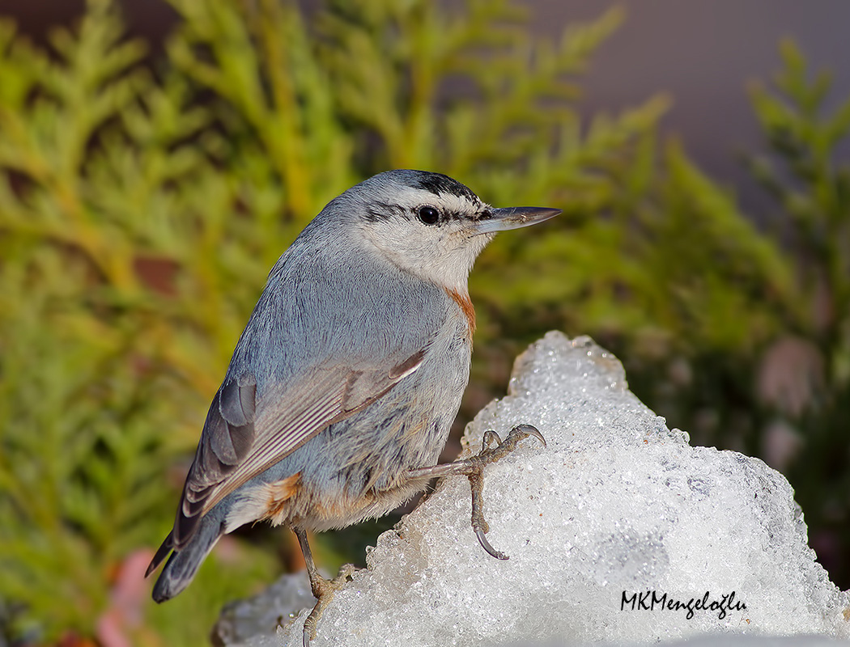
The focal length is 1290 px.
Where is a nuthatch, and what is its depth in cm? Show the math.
Location: (347, 374)
Opposite edges: (167, 598), (463, 188)
Size in pixels = √((463 - 167)² + (598 - 188)²) = 506 px
Actual size ≈ 10.1 cm
Distance = focal length × actual size / size in pixels = 1290 × 10.1 / 506 = 25.7 cm
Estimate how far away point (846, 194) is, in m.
0.363
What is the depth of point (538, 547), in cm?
23.4
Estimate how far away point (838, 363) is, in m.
0.358
